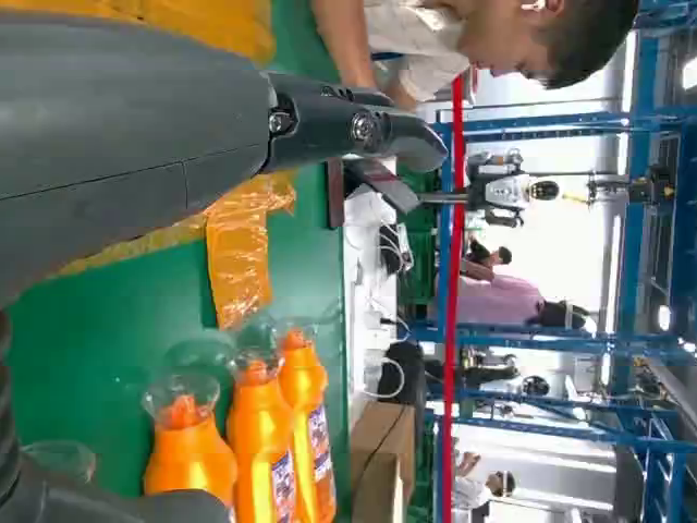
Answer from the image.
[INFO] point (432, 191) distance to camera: 2134 mm.
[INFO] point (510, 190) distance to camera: 3138 mm.
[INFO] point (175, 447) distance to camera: 362 mm.
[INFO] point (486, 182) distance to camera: 3212 mm.
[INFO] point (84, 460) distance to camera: 270 mm.
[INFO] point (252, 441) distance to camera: 472 mm.
